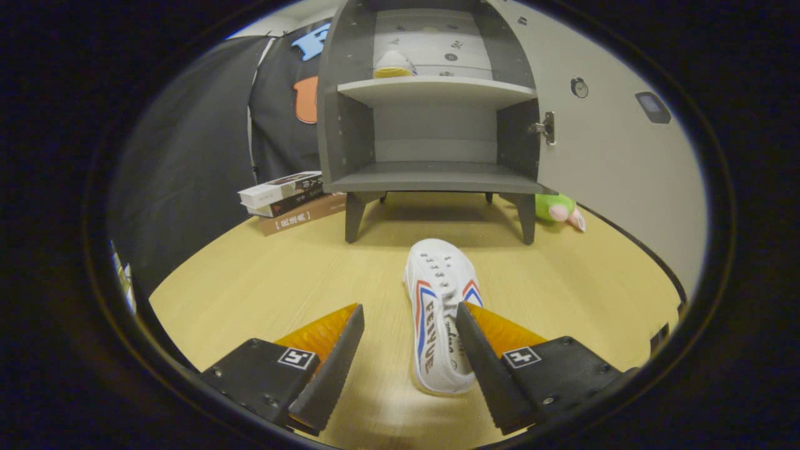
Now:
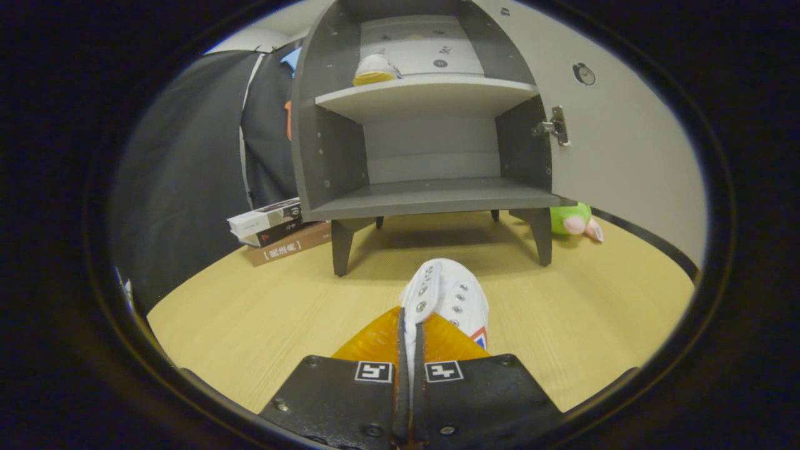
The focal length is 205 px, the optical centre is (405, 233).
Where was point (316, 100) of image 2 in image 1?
[338, 87]
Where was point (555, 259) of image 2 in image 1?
[538, 240]
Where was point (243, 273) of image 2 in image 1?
[254, 242]
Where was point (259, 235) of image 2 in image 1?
[272, 206]
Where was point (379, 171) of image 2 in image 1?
[386, 151]
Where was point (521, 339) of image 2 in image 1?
[504, 304]
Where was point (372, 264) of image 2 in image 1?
[378, 233]
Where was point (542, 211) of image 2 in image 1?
[528, 197]
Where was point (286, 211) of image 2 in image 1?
[298, 184]
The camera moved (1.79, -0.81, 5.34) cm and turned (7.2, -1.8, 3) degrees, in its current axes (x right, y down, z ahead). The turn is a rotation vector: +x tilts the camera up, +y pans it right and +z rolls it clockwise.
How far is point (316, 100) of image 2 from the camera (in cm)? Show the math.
In image 1: (338, 87)
Lens distortion: too large to triangulate
Depth by eye ≈ 22.5 cm
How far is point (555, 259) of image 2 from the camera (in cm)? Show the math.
In image 1: (538, 240)
Lens distortion: too large to triangulate
Depth by eye ≈ 29.5 cm
